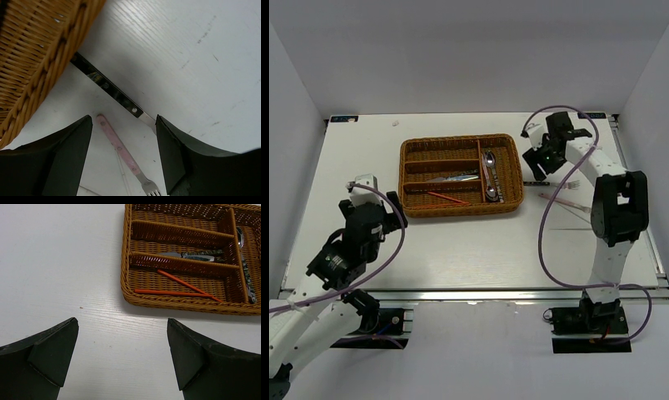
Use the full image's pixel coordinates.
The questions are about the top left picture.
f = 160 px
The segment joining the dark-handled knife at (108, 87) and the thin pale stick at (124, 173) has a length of 6.1 inches.
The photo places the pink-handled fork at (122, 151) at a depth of 9.3 inches.
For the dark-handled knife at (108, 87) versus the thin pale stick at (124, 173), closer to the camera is the dark-handled knife.
